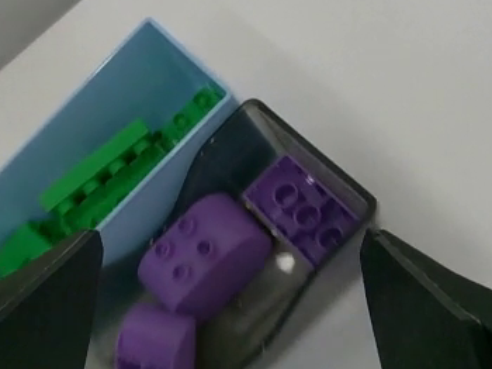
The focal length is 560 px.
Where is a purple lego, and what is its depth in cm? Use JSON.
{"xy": [212, 251], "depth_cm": 25.4}
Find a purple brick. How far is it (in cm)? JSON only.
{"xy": [297, 206], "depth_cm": 26.8}
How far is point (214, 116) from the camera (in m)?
0.248
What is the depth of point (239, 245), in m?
0.254
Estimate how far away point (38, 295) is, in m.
0.101
